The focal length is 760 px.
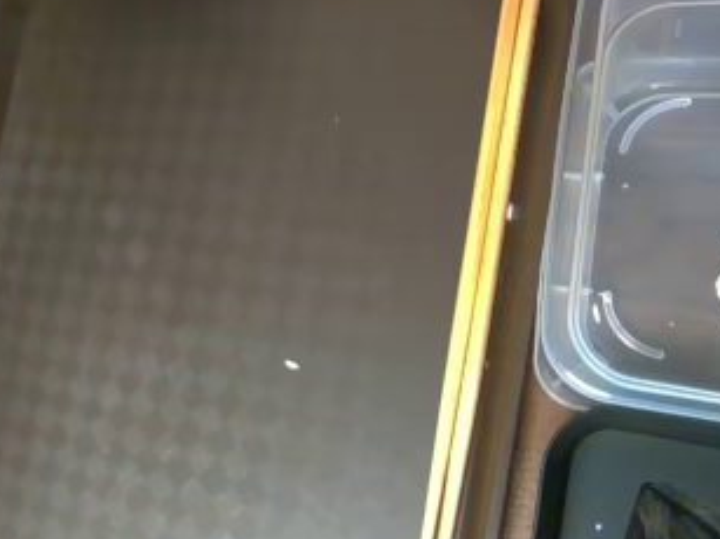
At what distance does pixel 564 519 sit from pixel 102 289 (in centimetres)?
22.8

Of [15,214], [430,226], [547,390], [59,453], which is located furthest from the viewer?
[15,214]

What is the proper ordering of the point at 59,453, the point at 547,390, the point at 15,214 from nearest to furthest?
1. the point at 547,390
2. the point at 59,453
3. the point at 15,214

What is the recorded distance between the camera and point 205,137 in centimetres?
36.2

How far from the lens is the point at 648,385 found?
295mm

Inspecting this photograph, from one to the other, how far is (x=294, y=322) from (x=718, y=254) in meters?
0.165

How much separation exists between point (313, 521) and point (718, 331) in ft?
0.562

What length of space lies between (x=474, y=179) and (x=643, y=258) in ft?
0.234

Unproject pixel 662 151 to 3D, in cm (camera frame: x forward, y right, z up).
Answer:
(31.0, 11.3, 4.5)

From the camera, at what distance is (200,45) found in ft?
1.216

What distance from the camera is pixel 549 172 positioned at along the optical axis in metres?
0.319

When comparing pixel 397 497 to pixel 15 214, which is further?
pixel 15 214

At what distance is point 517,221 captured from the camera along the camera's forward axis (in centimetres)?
32.1

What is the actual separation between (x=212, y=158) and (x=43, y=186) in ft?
0.320

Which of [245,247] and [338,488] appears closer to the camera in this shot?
[338,488]

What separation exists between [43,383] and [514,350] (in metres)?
0.225

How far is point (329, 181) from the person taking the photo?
0.344 m

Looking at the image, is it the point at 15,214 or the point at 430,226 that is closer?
the point at 430,226

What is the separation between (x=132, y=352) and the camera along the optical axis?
0.354 meters

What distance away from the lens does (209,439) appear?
338 mm

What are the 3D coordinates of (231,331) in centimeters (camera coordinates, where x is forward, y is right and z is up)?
(34.4, -5.9, -2.8)

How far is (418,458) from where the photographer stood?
0.316m

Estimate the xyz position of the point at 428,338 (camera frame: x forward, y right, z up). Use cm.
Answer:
(32.3, 2.7, -2.9)
